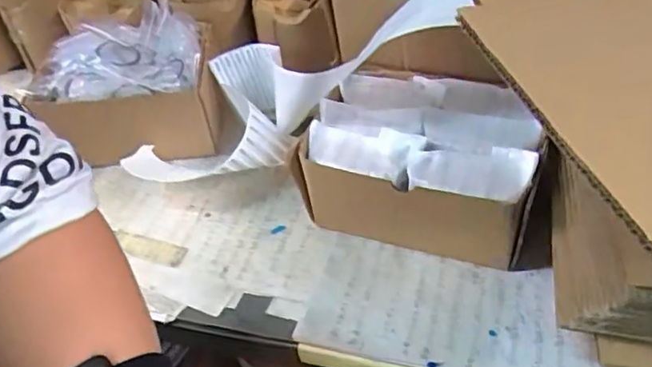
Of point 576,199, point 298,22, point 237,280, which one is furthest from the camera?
point 298,22

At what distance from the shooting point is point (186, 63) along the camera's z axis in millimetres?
654

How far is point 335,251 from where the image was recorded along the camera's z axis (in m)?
0.557

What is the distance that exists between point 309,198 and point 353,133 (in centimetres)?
7.5

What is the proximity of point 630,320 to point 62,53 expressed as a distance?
0.619 meters

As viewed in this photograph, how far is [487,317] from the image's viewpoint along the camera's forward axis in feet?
1.586

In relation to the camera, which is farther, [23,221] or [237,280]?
[237,280]

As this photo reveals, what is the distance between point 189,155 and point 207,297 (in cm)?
19.1

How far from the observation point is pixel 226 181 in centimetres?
64.2

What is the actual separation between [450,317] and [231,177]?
0.933 ft

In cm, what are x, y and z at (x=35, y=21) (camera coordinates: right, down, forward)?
(-36.9, -20.6, 75.8)

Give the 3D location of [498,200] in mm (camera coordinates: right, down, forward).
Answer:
(139, 14, 462)

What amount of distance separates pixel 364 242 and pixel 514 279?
0.143 meters

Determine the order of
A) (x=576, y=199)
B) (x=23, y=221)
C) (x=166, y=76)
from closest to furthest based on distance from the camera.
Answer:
1. (x=23, y=221)
2. (x=576, y=199)
3. (x=166, y=76)

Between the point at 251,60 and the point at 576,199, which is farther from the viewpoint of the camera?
the point at 251,60

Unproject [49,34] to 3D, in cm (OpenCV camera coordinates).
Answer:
(-35.7, -19.2, 76.9)

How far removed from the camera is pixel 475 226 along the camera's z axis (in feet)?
1.615

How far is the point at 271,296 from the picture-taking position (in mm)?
533

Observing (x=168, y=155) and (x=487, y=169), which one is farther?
(x=168, y=155)

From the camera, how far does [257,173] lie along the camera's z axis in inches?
25.17

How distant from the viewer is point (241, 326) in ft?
1.664

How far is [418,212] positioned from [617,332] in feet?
0.593

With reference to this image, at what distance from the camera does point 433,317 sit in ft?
1.624
